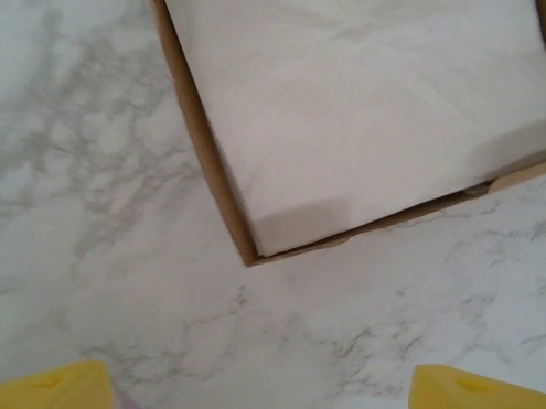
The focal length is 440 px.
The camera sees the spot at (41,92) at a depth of 33.5 cm.
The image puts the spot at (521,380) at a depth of 28.5 cm.
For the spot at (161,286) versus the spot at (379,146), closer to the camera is the spot at (379,146).
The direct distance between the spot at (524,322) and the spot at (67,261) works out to 33.3 cm.
